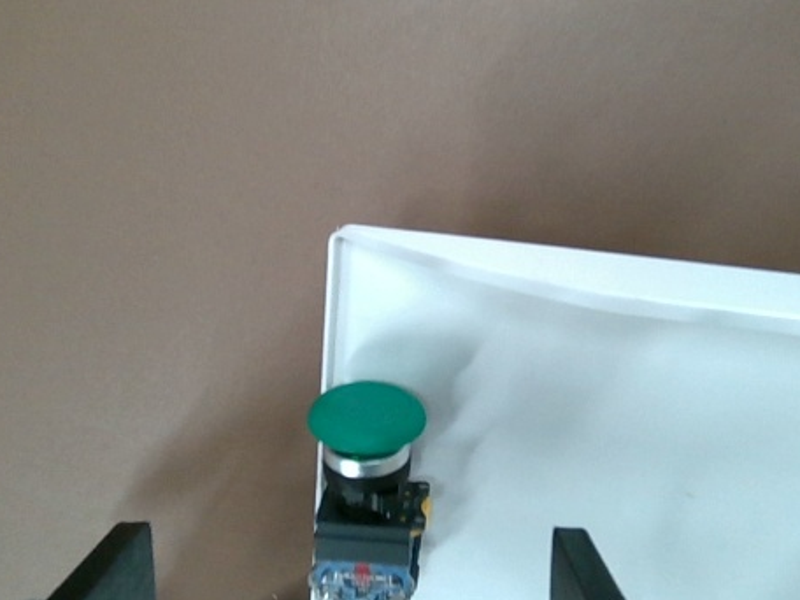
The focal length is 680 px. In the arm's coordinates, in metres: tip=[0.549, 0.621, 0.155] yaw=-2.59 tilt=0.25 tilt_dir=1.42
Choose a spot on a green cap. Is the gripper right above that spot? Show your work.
Green cap: pixel (360, 418)
Where the gripper would land: (416, 369)
Gap right in the image: about -0.017 m
Gap up in the image: about -0.009 m
Image right, in the arm's axes = (cos(yaw), sin(yaw)) = (cos(-2.59), sin(-2.59)) = (-0.852, -0.524)
Image up, in the arm's axes = (-sin(yaw), cos(yaw)) = (0.524, -0.852)
Move = gap right * image right + gap up * image up = -0.017 * (-0.852, -0.524) + (-0.009) * (0.524, -0.852) = (0.010, 0.017) m
Goal = tip + move = (0.549, 0.621) + (0.010, 0.017) = (0.559, 0.638) m
Length of the move = sqrt(0.010^2 + 0.017^2) = 0.01972 m
Lined up (within 0.02 m)? 0.01972 < 0.02, so yes
